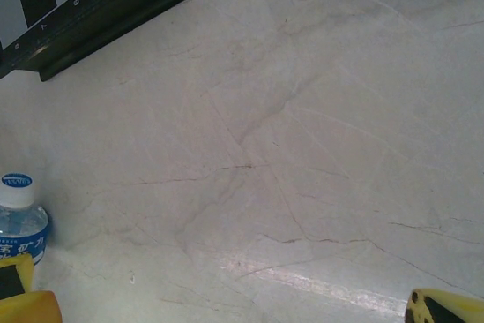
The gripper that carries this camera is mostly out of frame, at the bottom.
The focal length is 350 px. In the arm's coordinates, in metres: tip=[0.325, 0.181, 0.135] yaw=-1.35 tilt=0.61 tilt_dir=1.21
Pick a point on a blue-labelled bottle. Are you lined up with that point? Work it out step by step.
Blue-labelled bottle: at (11, 224)
Where the gripper would land if it went straight down: (340, 211)
Offset right in the picture ≈ -0.288 m
Offset up in the picture ≈ -0.036 m
Picture right, in the arm's axes = (cos(yaw), sin(yaw)) = (cos(-1.35), sin(-1.35)) = (0.219, -0.976)
Picture up, in the arm's axes = (-sin(yaw), cos(yaw)) = (0.976, 0.219)
Move = offset right * picture right + offset up * picture up = -0.288 * (0.219, -0.976) + (-0.036) * (0.976, 0.219) = (-0.098, 0.273) m
Target = tip + move = (0.325, 0.181) + (-0.098, 0.273) = (0.227, 0.454) m
Length of the move = sqrt((-0.098)^2 + 0.273^2) = 0.290 m
Lined up (within 0.02 m)? 0.290 >= 0.02, so no
